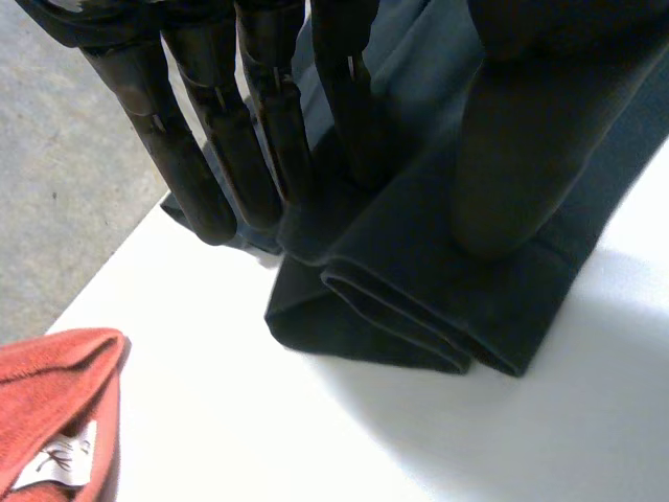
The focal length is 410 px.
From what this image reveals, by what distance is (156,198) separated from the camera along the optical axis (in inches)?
22.96

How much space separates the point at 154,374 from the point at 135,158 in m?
0.417

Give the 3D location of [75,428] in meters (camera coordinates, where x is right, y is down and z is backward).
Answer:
(-0.152, 0.102, -0.238)

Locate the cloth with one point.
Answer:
(419, 303)

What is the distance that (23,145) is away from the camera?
1.616ft

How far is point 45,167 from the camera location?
0.508m

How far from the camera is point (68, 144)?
516 mm

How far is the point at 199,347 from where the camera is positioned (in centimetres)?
22.6

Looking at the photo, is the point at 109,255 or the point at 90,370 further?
the point at 109,255

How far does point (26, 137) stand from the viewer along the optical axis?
1.615 ft

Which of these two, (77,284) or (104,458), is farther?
(77,284)

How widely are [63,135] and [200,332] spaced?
430 millimetres

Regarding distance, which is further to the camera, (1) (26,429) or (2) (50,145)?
(2) (50,145)

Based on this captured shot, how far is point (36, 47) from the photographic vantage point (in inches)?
19.01

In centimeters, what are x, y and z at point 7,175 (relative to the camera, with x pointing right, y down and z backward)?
(-39.5, -9.6, -49.0)

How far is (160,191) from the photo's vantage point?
0.585 metres

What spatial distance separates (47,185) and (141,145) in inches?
4.91

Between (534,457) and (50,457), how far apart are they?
229mm
